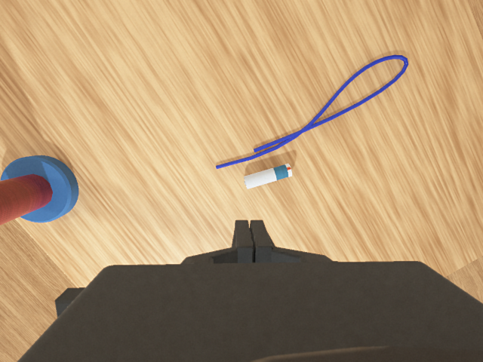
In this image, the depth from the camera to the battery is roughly 34.4 centimetres.
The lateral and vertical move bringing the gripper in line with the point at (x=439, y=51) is 27.3 centimetres to the right and 15.1 centimetres up.
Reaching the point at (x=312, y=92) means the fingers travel 10.2 centimetres to the right, 9.8 centimetres up and 24.5 centimetres forward.
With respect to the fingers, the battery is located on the right.
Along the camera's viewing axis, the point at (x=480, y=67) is 34.6 centimetres out.
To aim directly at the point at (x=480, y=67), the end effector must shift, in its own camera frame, up.
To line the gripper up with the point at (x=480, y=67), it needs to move 33.3 centimetres to the right.
